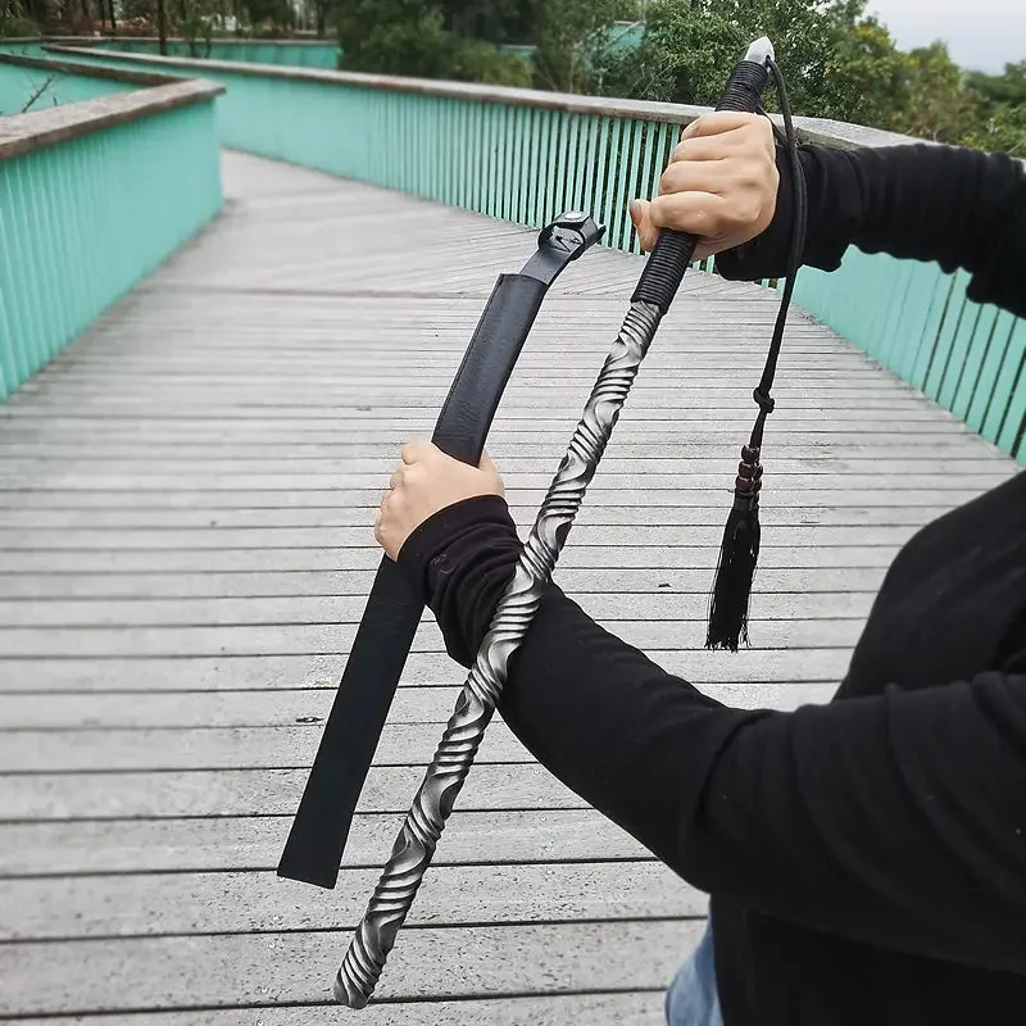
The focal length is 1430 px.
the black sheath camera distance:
827 millimetres
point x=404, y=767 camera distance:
1472 millimetres
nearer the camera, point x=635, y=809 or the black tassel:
Point x=635, y=809
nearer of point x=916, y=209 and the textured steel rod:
The textured steel rod
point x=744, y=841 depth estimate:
694 millimetres
